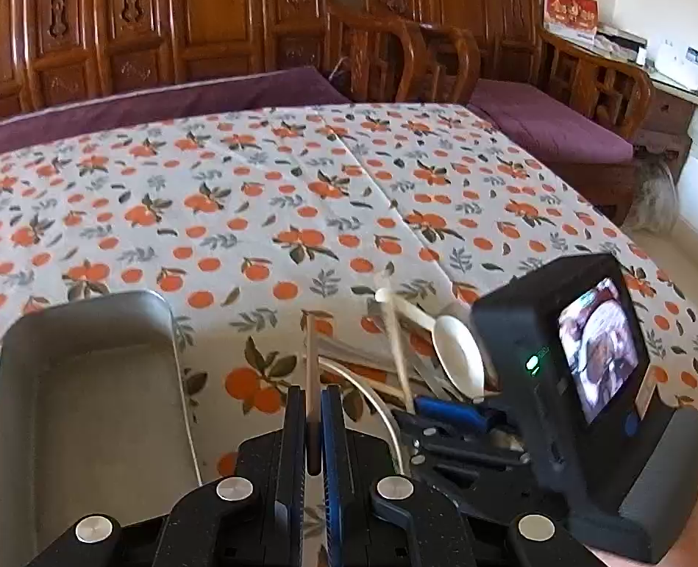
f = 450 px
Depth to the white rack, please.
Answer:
no white rack in view
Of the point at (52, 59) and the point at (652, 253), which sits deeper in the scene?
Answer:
the point at (652, 253)
